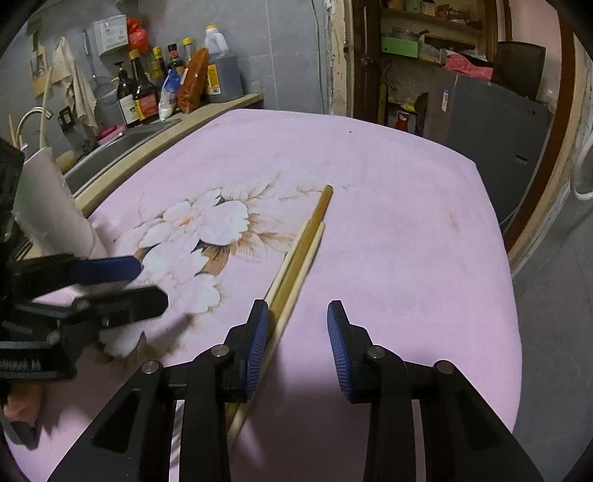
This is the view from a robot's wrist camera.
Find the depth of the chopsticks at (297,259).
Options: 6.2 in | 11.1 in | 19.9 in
6.2 in
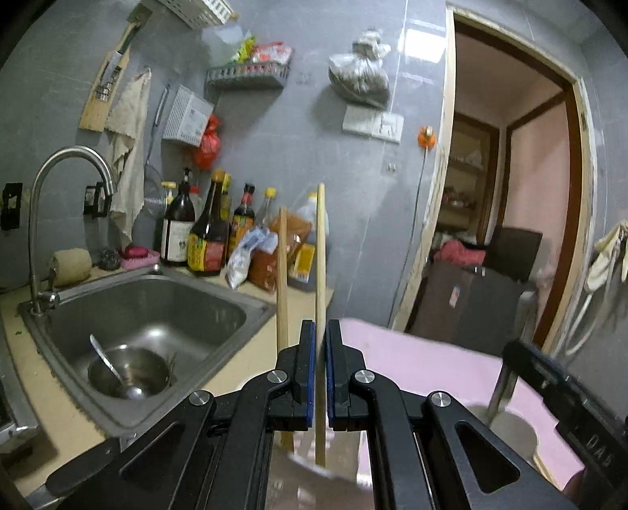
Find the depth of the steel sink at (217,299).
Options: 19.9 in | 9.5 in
19.9 in
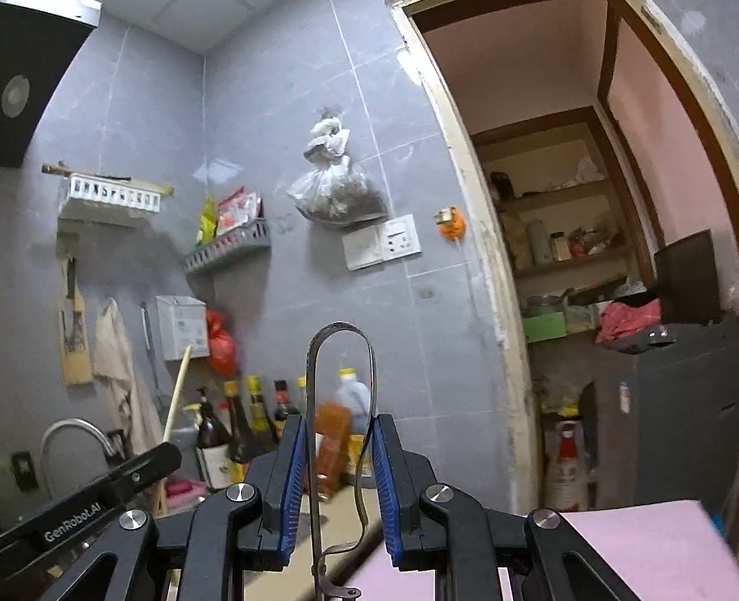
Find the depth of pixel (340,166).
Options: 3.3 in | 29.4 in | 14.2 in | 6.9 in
29.4 in
